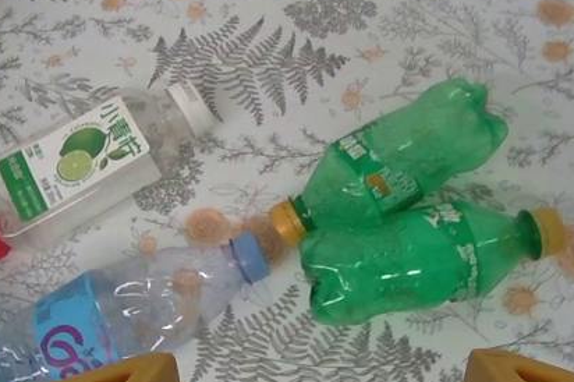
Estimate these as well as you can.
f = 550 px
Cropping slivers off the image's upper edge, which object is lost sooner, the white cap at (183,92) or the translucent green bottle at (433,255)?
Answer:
the white cap
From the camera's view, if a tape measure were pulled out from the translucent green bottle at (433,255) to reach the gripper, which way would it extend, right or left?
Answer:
left
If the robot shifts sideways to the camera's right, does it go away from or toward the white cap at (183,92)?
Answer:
away from
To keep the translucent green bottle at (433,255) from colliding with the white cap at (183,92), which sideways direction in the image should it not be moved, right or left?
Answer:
left
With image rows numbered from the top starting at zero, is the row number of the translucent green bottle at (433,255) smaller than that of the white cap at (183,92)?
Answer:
no
